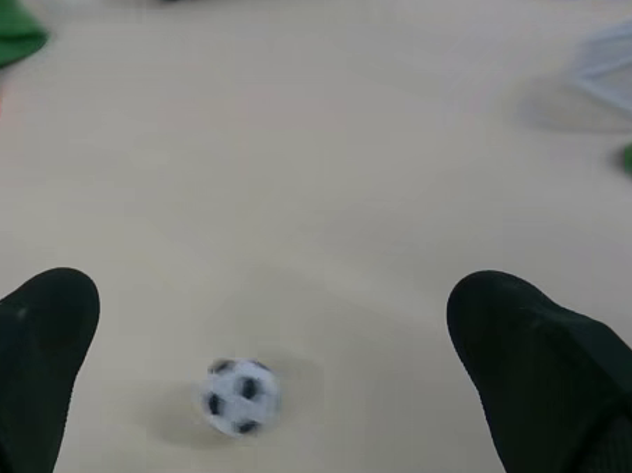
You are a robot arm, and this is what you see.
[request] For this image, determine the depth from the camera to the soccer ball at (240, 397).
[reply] approximately 6.0 inches
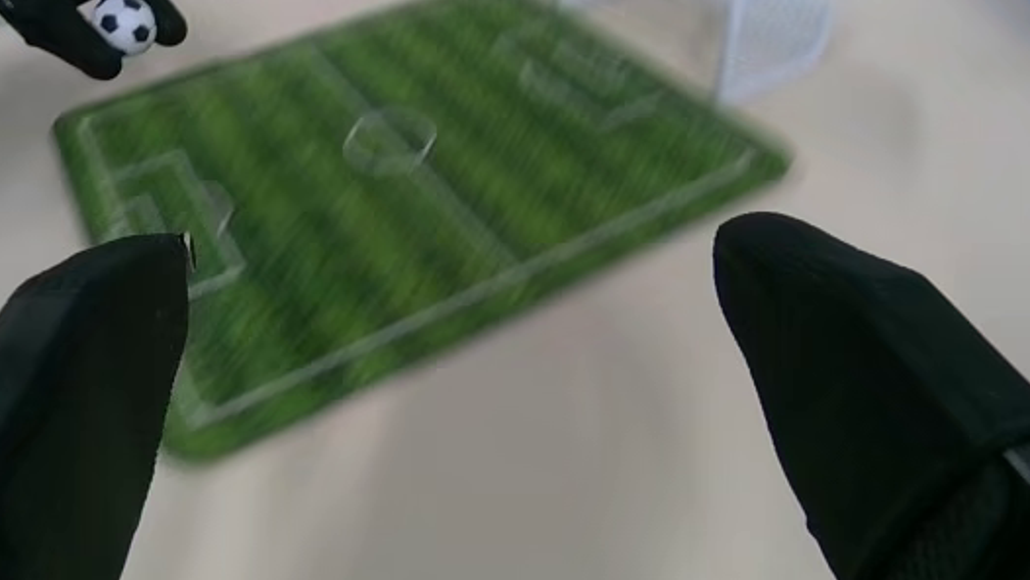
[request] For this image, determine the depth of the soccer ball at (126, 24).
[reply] approximately 10.8 inches
